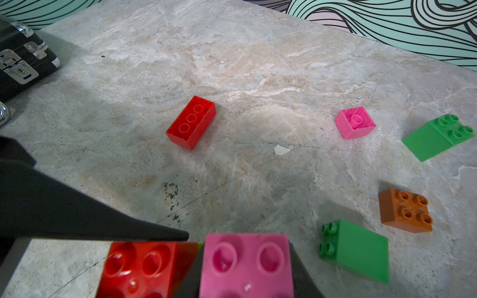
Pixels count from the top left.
Operator: depth check: moving the red lego brick at (144, 268) to the upturned red brick at (191, 122), does it go closer to the camera or farther from it? Answer in JSON.
Robot: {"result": "farther"}
Operator: Does the upturned red brick at (191, 122) measure under 24 mm across? Answer in JSON.
Robot: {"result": false}
Operator: In camera depth, does carrying the upturned red brick at (191, 122) to the pink brick at (246, 265) take it farther from the lens or closer to the lens? Answer in JSON.
Robot: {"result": "closer"}
Operator: The pink brick at (246, 265) doesn't move. Which way, right or left, does the red lego brick at (144, 268) need to travel in the image to reach it? Answer in JSON.
Robot: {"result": "right"}
Operator: The upturned red brick at (191, 122) won't move. To reach it, does the pink brick at (246, 265) go up or down in the image? Answer in JSON.
Robot: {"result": "up"}
